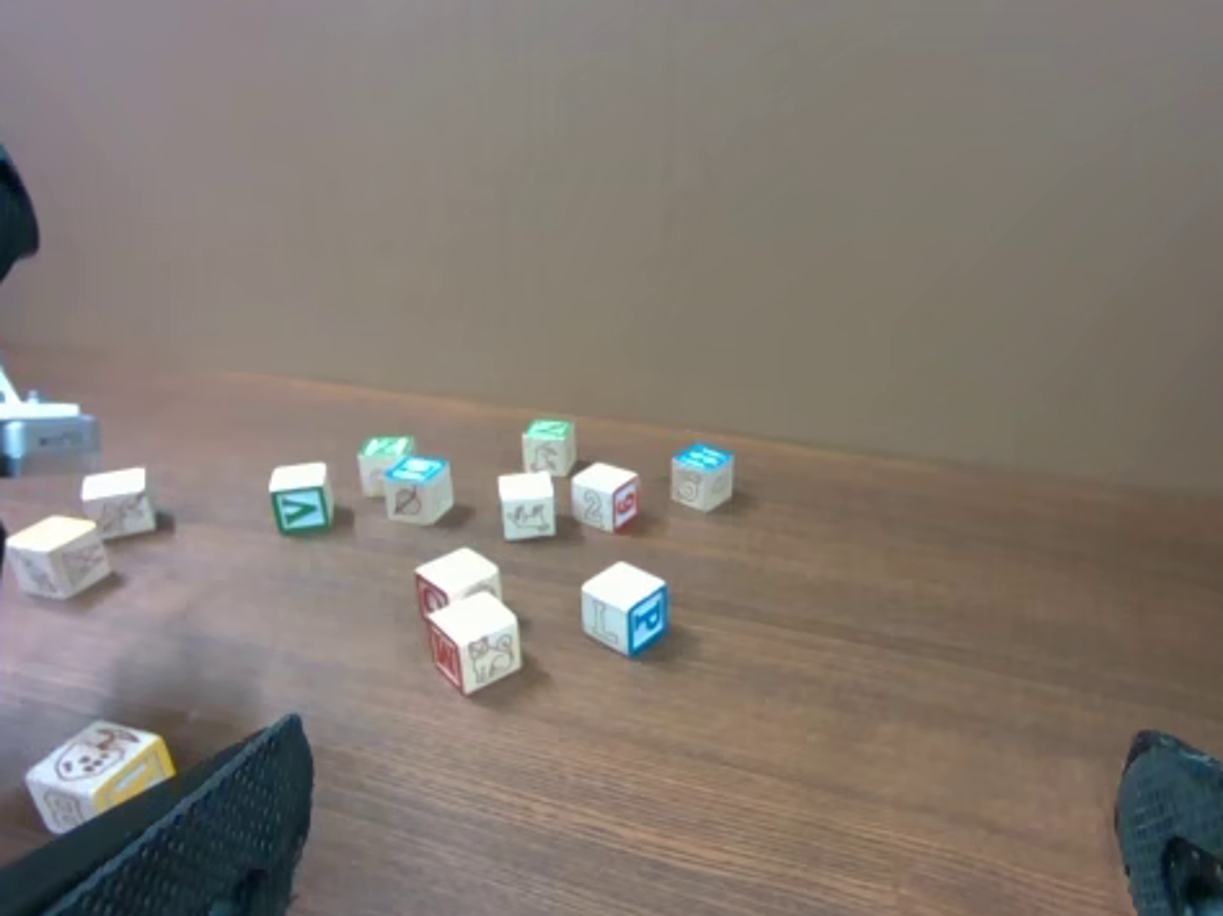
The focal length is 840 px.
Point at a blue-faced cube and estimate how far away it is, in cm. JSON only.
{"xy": [624, 593], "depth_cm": 39.9}
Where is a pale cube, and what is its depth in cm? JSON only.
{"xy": [112, 762], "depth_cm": 29.2}
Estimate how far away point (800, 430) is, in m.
0.643
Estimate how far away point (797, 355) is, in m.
0.618
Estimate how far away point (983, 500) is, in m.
0.563
